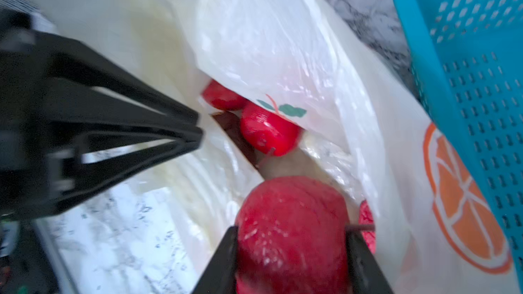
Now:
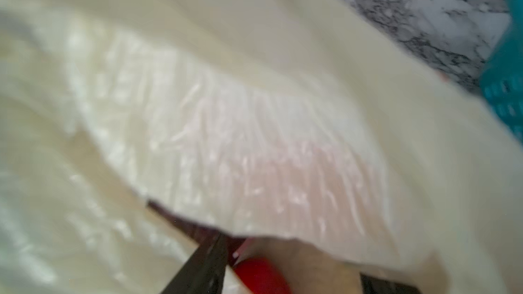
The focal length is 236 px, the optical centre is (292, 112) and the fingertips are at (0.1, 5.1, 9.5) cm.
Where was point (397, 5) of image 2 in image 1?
[360, 23]
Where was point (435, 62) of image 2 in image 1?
[385, 57]
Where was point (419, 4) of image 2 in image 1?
[373, 23]
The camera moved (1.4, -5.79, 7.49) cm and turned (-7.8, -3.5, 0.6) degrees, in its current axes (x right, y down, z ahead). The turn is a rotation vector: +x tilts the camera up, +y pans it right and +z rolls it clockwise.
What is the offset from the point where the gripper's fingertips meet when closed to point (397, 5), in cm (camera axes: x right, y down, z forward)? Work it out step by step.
Same point in image 1: (360, 23)
Lens distortion: small, but non-square pixels can throw off triangulation
Estimated depth ≈ 18.1 cm
Right of the camera ≈ 8.1 cm
Down from the camera ≈ -7.7 cm
Offset = (right, down, depth) − fingertips = (8.1, -7.7, 18.1) − (0.1, 5.1, 9.5) = (8.0, -12.8, 8.6) cm
Would closing now pinch that exact spot? no
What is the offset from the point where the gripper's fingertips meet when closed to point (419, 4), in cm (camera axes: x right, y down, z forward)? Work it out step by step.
Same point in image 1: (373, 23)
Lens distortion: small
With the camera's turn undone = (373, 23) rotated by (7.8, 3.5, -0.6) degrees = (394, -20)
Shift in x = 394 − 419 = -25 px
Pixels from centre = 394 − 292 = 102 px
Depth = (focal length × move right − pixels from centre × move ahead) ÷ shift = (236 × 1.4 − 102 × 7.49) ÷ (-25) = (330.4 − 763.98) ÷ (-25) = -433.58 ÷ (-25) = 17.3 cm
Right of the camera ≈ 9.3 cm
Down from the camera ≈ -7.4 cm
Offset = (right, down, depth) − fingertips = (9.3, -7.4, 17.3) − (0.1, 5.1, 9.5) = (9.2, -12.5, 7.8) cm
Would closing now pinch that exact spot? no
